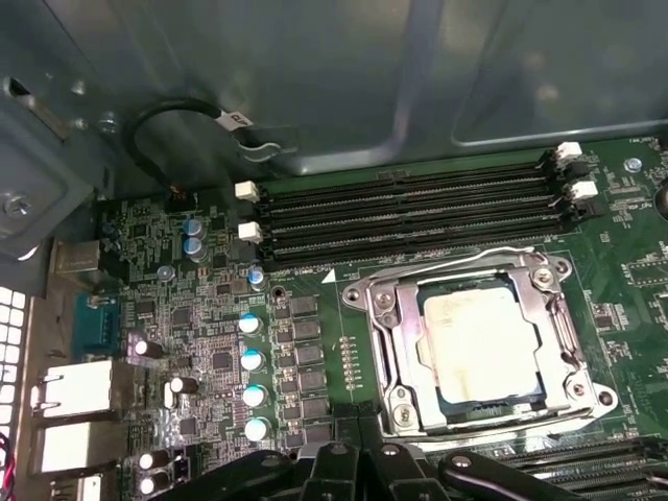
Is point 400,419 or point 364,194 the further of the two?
point 364,194

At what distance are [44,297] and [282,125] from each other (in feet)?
0.369

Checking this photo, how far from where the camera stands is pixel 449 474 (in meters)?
0.101

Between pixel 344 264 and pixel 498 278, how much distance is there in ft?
0.218

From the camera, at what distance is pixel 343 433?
129 millimetres

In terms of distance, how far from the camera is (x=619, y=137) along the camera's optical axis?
20.8cm

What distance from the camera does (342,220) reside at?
0.193 meters

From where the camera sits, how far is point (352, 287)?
0.181 metres

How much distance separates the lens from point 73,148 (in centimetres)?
13.7

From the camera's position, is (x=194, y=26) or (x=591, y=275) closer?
(x=194, y=26)

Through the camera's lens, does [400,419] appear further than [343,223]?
No

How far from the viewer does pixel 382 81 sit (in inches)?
6.13

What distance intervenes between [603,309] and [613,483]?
2.66 inches

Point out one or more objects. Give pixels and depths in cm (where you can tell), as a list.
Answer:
- white tag (237, 119): 16.2 cm
- thin wire lever (459, 259)
- cpu cover (391, 350): 16.8 cm

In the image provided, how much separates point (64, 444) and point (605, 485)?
193mm

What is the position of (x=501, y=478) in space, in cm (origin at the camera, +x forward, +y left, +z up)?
(9.7, -4.0, -5.3)

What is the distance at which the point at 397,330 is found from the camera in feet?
0.557

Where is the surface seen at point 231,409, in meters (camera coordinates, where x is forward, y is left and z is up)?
(0.166, 0.040, -0.062)
